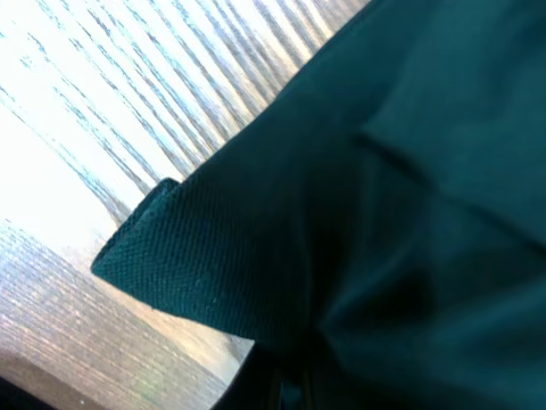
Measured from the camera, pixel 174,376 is 7.8 inches away.
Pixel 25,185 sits 6.2 inches from the camera.
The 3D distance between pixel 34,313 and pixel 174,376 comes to 3.0 inches.
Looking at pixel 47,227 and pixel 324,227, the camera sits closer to pixel 324,227.
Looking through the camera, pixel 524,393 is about 6.9 inches away.
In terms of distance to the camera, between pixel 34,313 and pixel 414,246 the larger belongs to pixel 34,313.
